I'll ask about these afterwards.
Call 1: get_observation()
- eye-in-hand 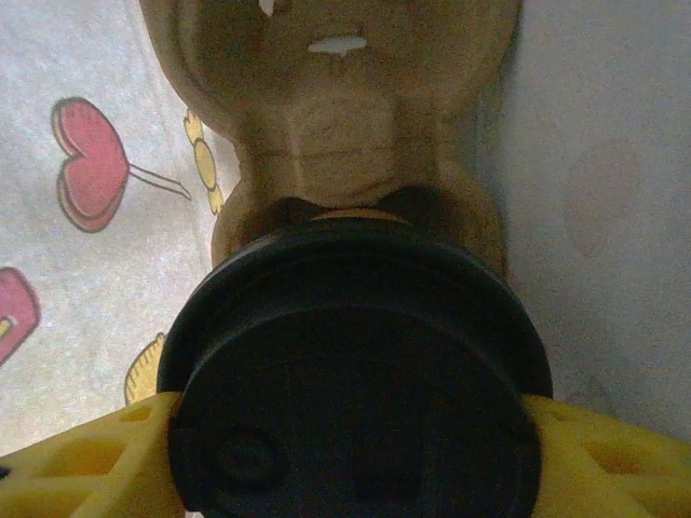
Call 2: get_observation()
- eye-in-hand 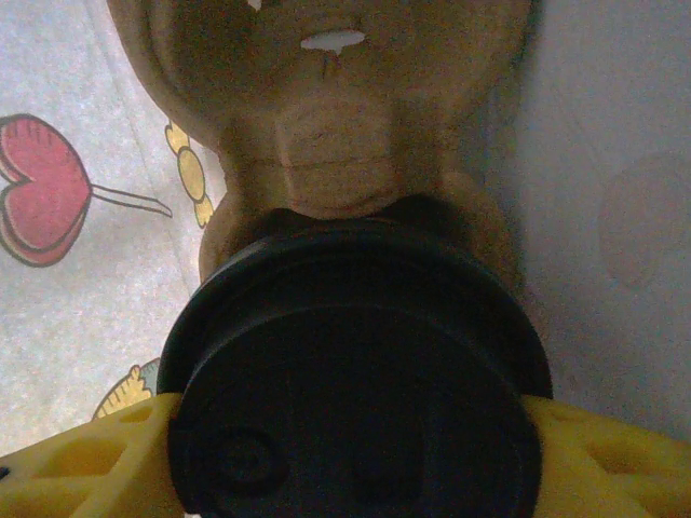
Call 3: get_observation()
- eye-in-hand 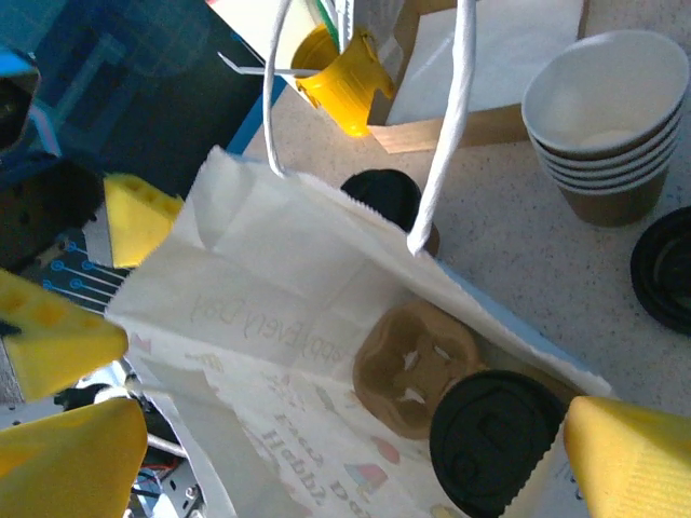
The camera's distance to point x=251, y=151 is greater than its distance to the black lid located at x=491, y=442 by 47.5 cm.
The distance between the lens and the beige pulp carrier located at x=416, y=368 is 38.1 cm.
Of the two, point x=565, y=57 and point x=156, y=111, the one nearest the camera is point x=565, y=57.
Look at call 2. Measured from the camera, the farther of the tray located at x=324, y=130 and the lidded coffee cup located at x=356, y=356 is the tray.
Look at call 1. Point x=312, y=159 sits 13.2 cm from the camera.
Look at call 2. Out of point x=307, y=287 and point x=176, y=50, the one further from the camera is point x=176, y=50.
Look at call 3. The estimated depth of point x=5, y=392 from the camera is 15.5 cm.
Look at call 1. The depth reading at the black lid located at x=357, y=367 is 7.2 cm.
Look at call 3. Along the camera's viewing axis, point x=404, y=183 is 36.8 cm out.
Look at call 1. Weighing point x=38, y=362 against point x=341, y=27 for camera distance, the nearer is point x=38, y=362.
